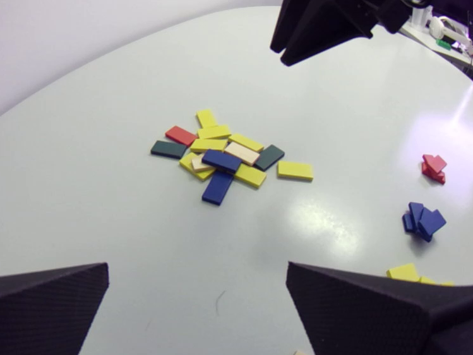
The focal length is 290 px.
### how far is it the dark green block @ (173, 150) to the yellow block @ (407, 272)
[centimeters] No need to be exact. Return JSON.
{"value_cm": 30}

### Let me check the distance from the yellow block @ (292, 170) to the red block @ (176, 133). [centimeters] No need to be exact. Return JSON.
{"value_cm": 16}

